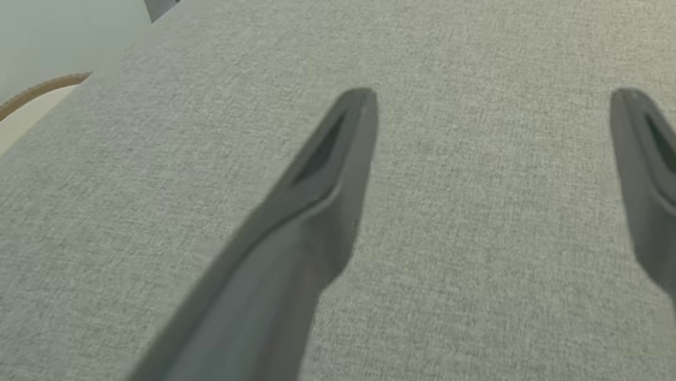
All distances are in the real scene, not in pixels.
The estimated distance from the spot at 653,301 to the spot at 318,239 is 17 cm.
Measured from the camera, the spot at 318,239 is 8 cm away.
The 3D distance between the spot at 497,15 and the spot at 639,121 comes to 27 cm.
